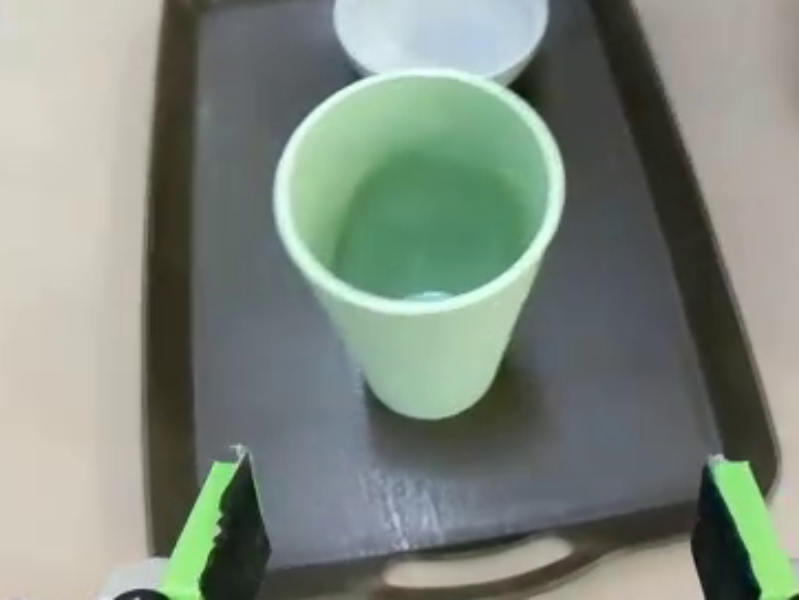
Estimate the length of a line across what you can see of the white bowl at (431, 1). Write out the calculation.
Real span ≈ 11.7 cm
Edge pixels: (337, 0), (548, 14)
Apparent span = sqrt((548 - 337)^2 + (14 - 0)^2) = 211 px
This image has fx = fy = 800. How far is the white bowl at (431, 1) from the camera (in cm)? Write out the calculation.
Distance from the camera = focal length * real span / apparent span = 800 * 11.7 / 211 = 44.4 cm
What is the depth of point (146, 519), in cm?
32.2
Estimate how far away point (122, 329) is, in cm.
39.4
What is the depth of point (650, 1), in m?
0.503
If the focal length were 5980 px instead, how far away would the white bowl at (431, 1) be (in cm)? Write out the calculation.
Distance from the camera = focal length * real span / apparent span = 5980 * 11.7 / 211 = 331.6 cm
